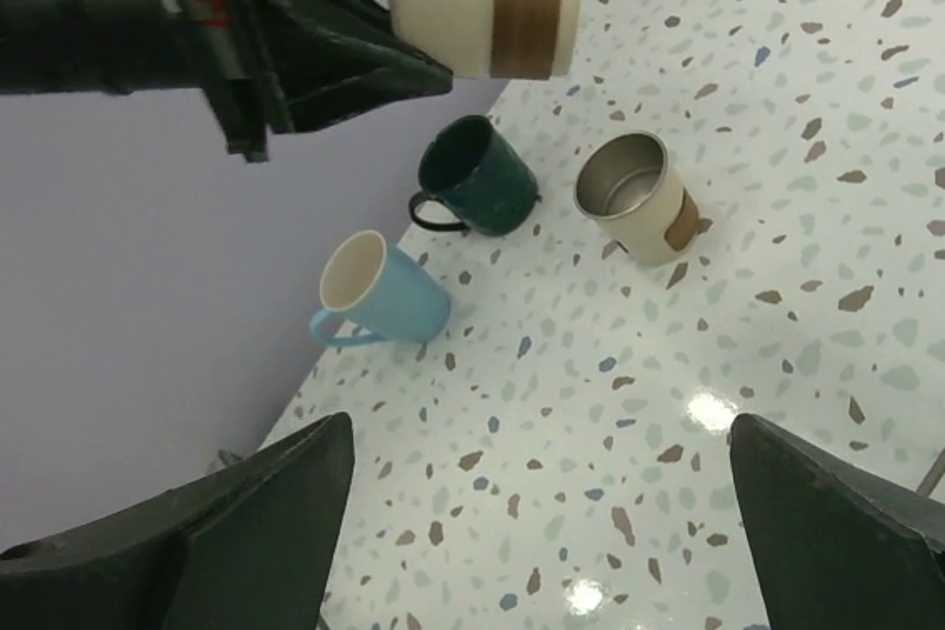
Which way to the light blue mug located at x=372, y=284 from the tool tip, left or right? left
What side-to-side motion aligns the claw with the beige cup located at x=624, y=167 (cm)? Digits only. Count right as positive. 6.3
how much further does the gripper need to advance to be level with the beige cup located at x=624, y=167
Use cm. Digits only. 36.6
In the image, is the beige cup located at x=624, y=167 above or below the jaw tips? above
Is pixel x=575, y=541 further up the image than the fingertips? no
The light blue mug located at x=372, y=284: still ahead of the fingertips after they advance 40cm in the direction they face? no
